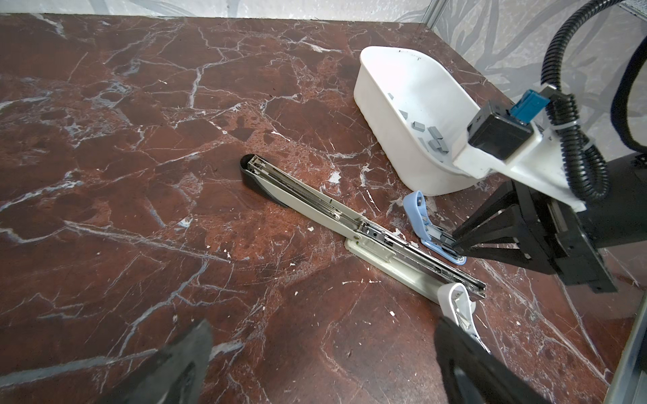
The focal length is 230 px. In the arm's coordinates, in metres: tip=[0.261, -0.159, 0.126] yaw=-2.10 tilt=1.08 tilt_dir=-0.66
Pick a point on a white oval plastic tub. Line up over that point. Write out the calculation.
White oval plastic tub: at (405, 81)
Going straight down, the gripper lands at: (286, 350)
Offset right in the picture ≈ 0.181 m
Offset up in the picture ≈ 0.391 m
Picture right, in the arm's axes = (cos(yaw), sin(yaw)) = (cos(-2.10), sin(-2.10)) = (-0.505, -0.863)
Picture up, in the arm's axes = (-sin(yaw), cos(yaw)) = (0.863, -0.505)
Move = offset right × picture right + offset up × picture up = 0.181 × (-0.505, -0.863) + 0.391 × (0.863, -0.505) = (0.246, -0.354) m
Goal = tip + move = (0.261, -0.159) + (0.246, -0.354) = (0.507, -0.513) m
Length of the move = √(0.246² + (-0.354)²) = 0.431 m
Lined up before the move (within 0.02 m)? 0.431 ≥ 0.02, so no
